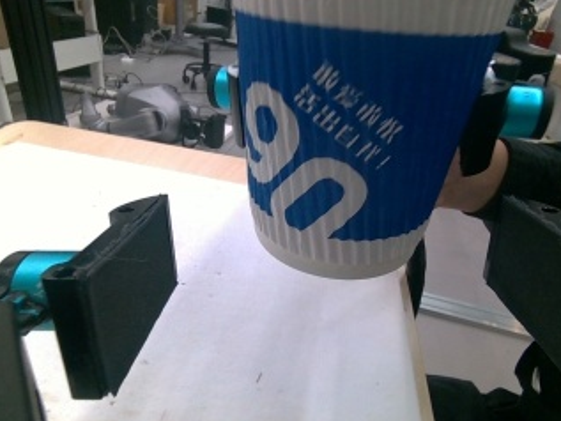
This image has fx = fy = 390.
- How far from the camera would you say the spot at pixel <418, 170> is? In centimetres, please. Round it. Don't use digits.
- Nine centimetres.
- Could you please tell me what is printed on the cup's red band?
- The band is blue, with a large white "90" and Chinese characters.
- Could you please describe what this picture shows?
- A ribbed blue and white paper cup is held above a white tabletop with a pale wooden edge, with black and teal gripper parts around it and a cluttered room behind.
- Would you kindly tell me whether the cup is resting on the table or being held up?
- It is being held up.
